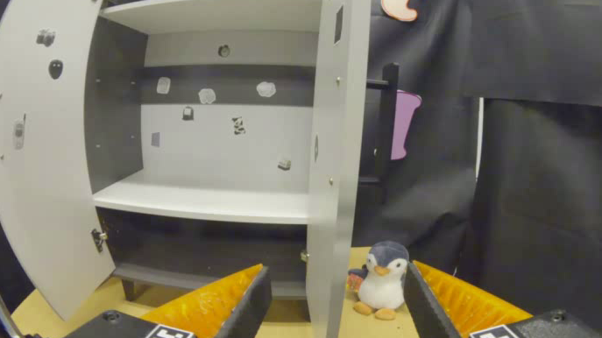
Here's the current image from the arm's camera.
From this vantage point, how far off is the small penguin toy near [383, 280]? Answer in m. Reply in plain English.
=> Depth: 0.572 metres.
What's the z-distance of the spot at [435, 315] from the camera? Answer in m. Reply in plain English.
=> Somewhere near 0.089 metres.
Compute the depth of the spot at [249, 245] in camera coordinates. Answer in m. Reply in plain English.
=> The spot at [249, 245] sits about 0.745 metres away.
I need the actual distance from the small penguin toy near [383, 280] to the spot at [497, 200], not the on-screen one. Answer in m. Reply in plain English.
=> Just about 0.524 metres.
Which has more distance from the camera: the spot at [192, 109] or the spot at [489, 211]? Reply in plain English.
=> The farther one is the spot at [489, 211].
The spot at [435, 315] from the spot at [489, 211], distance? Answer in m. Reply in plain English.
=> It's about 0.923 metres.
